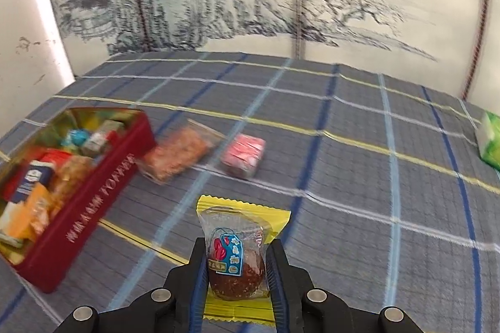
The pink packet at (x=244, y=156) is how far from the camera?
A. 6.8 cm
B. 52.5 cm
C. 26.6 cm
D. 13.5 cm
C
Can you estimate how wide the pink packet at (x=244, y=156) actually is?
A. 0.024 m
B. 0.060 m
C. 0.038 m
C
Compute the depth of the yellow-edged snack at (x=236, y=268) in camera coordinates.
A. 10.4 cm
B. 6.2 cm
A
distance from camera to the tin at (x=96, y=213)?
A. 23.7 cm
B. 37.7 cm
A
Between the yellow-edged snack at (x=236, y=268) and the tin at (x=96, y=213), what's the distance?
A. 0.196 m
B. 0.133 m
A
